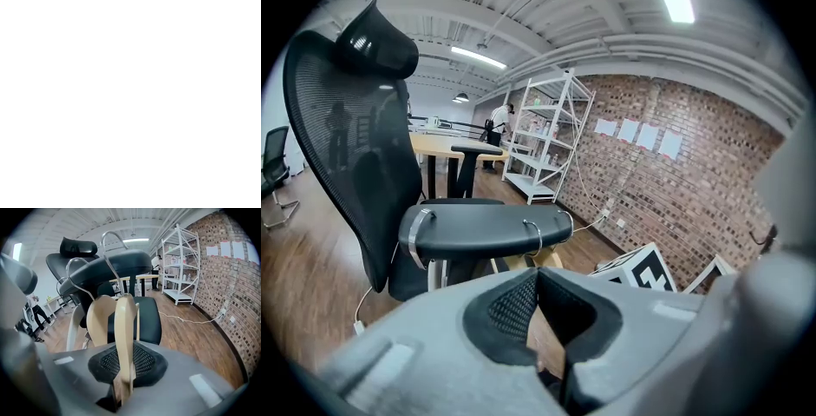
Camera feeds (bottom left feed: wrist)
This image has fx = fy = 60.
Please verify whether the lens is less than 10 centimetres from the point at <146, 340>. no
Please verify whether the lens is less than 60 centimetres from the point at <174, 316>. no
Please verify whether the lens is less than 100 centimetres from the point at <159, 293>. no
Please verify whether the lens is less than 40 centimetres from the point at <151, 336>. yes
Please verify whether the lens is less than 80 centimetres from the point at <171, 292>. no
Please verify whether the lens is less than 300 centimetres from the point at <179, 300>. yes
camera to the point at <144, 332> distance pls
I need it in cm. Around 26.6 centimetres.
